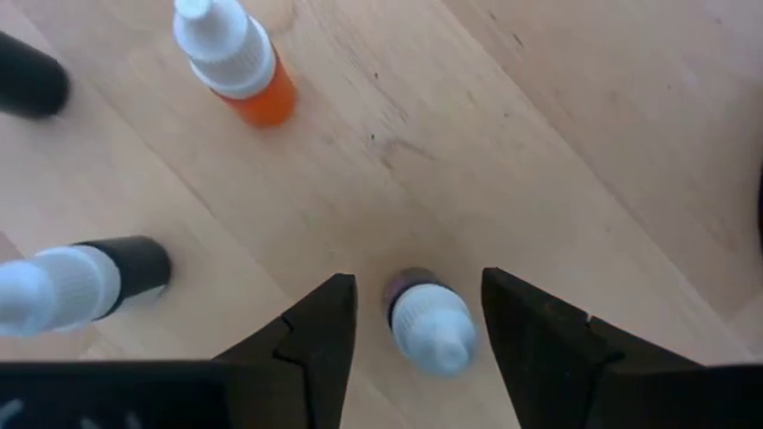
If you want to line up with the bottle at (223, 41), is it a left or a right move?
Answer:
left
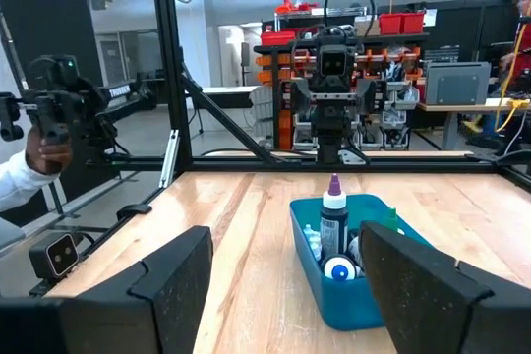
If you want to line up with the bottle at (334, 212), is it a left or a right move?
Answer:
right
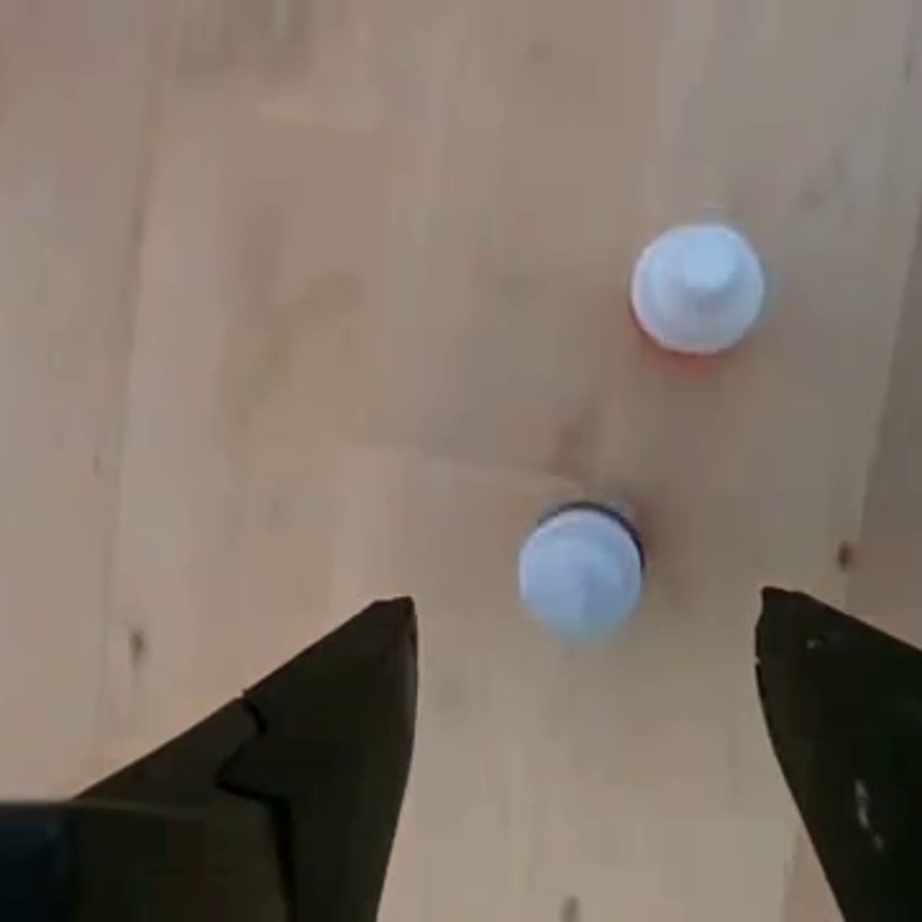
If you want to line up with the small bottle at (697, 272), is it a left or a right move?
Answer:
right
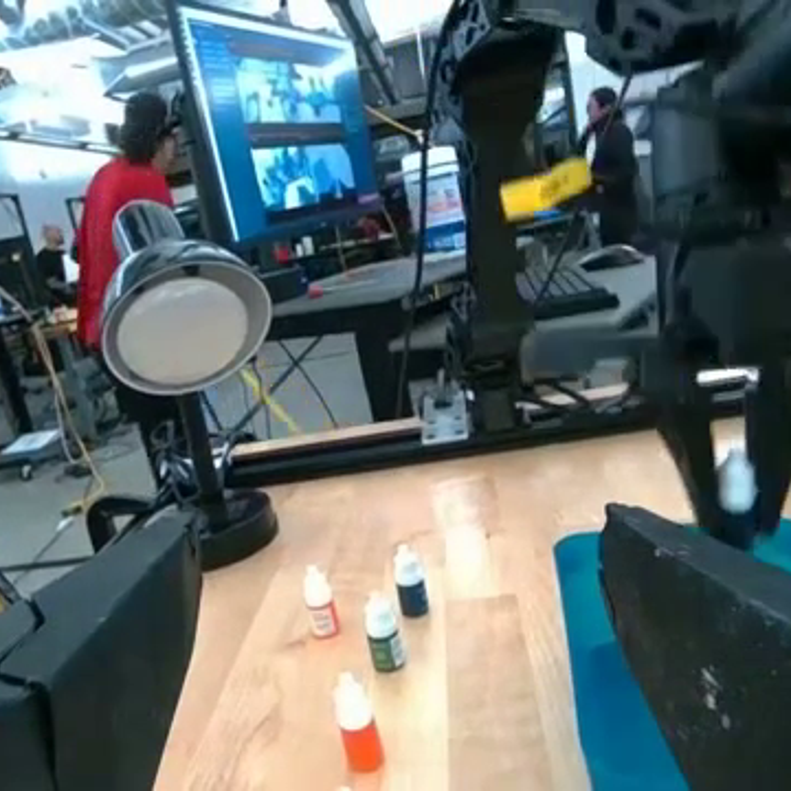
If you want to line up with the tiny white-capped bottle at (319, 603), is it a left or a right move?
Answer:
left
